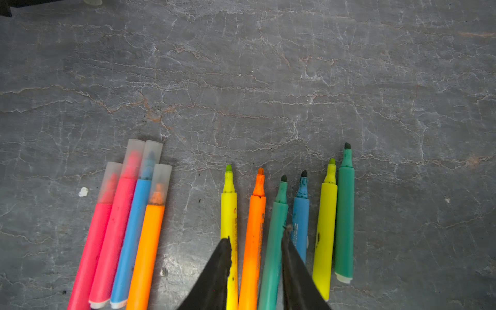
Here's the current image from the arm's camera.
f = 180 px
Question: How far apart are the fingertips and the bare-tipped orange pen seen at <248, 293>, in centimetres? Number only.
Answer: 8.4

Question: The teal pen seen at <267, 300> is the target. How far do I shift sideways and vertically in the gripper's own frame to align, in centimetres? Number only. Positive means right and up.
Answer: 1.2, -8.6

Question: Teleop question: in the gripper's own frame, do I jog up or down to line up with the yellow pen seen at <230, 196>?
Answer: down

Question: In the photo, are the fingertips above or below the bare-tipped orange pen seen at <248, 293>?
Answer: above

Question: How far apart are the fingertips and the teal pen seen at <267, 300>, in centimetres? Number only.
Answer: 8.9

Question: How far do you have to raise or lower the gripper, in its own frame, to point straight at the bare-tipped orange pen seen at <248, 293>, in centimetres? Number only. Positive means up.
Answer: -8.2

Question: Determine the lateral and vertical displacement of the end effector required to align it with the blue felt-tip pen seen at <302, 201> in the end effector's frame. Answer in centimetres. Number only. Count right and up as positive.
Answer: 4.7, -2.8

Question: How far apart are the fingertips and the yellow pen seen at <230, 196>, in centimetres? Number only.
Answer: 7.2

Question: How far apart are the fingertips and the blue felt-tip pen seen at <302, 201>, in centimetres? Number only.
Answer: 8.4

